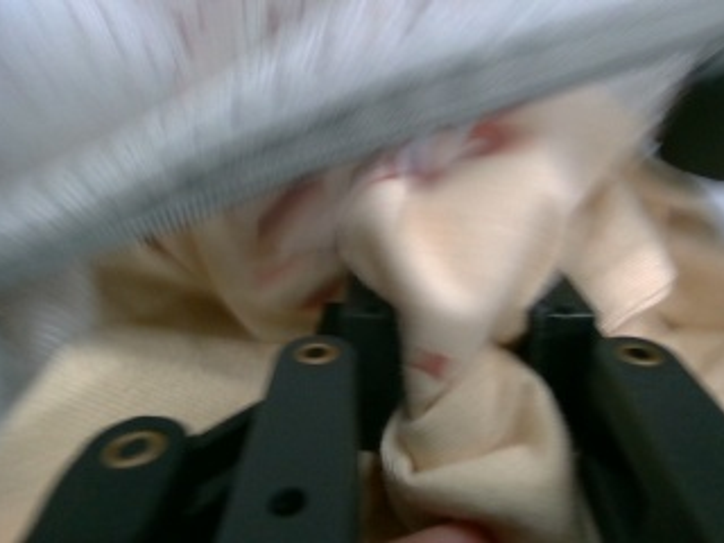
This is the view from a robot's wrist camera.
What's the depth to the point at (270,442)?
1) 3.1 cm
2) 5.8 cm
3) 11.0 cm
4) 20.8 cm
2
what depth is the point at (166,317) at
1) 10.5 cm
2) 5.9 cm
1
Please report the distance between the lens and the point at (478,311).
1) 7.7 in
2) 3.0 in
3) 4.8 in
2
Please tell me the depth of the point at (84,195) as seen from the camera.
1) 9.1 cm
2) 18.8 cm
1
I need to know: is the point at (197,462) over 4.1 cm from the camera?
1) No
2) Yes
2
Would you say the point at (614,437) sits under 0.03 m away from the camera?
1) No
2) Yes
1
